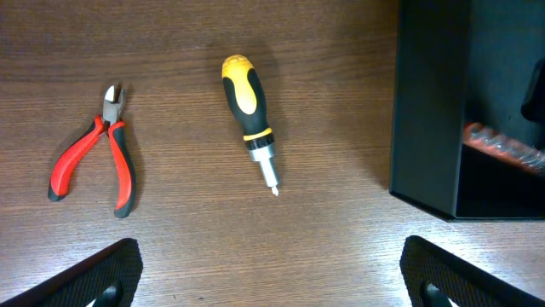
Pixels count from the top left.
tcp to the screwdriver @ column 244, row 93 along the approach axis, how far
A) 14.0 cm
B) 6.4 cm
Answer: A
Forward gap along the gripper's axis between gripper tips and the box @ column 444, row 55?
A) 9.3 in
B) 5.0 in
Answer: B
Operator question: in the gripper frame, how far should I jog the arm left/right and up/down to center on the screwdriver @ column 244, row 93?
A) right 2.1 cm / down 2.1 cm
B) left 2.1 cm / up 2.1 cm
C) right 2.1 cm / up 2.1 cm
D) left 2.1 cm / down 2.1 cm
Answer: B
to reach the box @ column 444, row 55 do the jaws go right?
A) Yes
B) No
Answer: A
